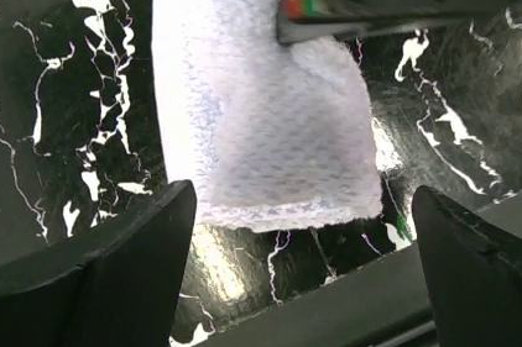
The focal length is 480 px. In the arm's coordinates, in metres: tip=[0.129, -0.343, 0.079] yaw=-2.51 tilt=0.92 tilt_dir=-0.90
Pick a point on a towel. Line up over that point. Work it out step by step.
Towel: pixel (265, 121)
Where the gripper would land: (306, 197)
Gap right in the image ≈ -0.015 m
Gap up in the image ≈ 0.026 m
Image right, in the arm's axes = (cos(yaw), sin(yaw)) = (cos(-2.51), sin(-2.51)) = (-0.807, -0.590)
Image up, in the arm's axes = (-sin(yaw), cos(yaw)) = (0.590, -0.807)
Move = gap right · image right + gap up · image up = -0.015 · (-0.807, -0.590) + 0.026 · (0.590, -0.807) = (0.027, -0.012) m
New position = tip + move = (0.129, -0.343) + (0.027, -0.012) = (0.156, -0.355) m
Distance to move = √(0.027² + (-0.012)²) = 0.030 m
Lined up before moving (within 0.02 m)? 0.030 ≥ 0.02, so no
